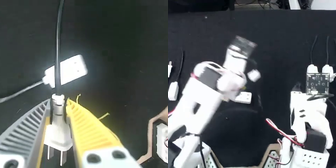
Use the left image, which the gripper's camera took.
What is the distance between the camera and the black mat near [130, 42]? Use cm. 25.4
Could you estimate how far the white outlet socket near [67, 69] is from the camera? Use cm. 24.7
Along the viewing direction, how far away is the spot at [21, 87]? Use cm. 24.2
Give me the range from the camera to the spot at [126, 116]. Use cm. 26.2
